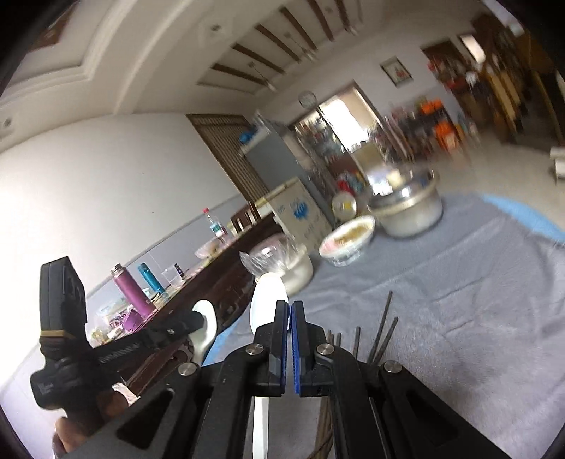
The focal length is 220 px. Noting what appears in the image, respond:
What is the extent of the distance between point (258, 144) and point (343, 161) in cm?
215.8

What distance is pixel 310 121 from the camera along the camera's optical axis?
4.100 metres

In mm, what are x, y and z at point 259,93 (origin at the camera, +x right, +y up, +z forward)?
(-513, 3033, 3414)

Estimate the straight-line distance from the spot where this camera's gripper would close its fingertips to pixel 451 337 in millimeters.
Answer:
236

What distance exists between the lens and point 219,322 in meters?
0.656

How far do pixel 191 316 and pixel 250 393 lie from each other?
5.64 inches

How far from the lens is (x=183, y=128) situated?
2271mm

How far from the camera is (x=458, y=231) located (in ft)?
1.145

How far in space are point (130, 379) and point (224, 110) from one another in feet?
13.091

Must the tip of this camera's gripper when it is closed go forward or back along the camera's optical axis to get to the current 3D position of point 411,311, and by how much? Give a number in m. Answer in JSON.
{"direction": "forward", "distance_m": 0.161}

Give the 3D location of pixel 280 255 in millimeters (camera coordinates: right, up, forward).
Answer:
(-16, -17, 580)

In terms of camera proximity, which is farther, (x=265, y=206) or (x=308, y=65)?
(x=308, y=65)

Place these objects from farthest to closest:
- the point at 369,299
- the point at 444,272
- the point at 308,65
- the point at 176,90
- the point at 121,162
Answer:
the point at 308,65, the point at 176,90, the point at 121,162, the point at 369,299, the point at 444,272

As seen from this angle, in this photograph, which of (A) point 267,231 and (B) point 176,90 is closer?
(A) point 267,231

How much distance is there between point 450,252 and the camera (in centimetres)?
32.7

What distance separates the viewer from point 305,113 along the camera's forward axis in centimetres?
400.6

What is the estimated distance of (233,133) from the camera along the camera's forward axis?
3.145 meters

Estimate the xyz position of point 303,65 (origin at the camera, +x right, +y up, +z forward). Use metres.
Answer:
(0.345, 3.549, 3.078)

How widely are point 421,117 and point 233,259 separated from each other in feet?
12.895

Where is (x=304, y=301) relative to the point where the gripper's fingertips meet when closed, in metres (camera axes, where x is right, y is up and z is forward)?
(0.047, -0.097, 0.413)

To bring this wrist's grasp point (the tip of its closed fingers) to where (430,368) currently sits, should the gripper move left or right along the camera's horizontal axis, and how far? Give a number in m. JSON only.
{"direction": "right", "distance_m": 0.174}

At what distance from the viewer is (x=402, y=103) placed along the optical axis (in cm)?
316.5

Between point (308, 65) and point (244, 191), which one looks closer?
point (244, 191)

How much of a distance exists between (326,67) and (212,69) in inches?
104.24

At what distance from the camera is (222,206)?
7.678 feet

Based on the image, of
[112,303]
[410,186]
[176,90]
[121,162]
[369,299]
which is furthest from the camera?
[176,90]

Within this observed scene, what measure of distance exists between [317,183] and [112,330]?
3.032 metres
